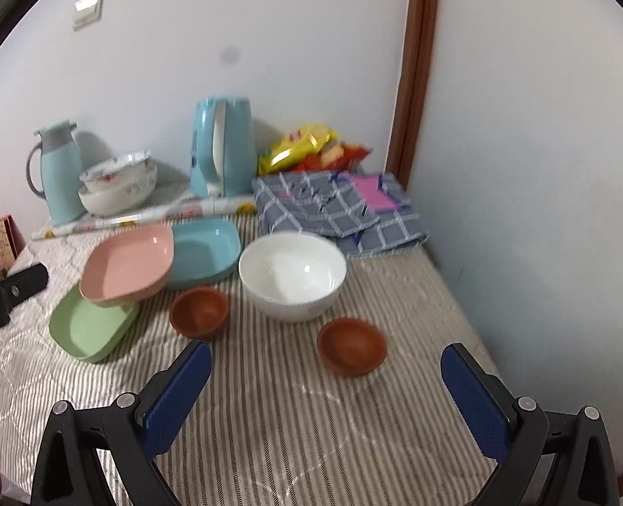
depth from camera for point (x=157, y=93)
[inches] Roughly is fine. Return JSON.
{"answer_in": 19}
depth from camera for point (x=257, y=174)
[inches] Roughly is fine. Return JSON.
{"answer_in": 22}
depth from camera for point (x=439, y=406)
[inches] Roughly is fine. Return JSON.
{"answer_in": 9}
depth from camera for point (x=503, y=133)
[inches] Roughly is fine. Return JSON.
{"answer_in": 13}
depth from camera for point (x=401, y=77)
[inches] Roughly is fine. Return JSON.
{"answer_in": 22}
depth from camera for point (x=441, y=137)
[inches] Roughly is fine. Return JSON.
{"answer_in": 20}
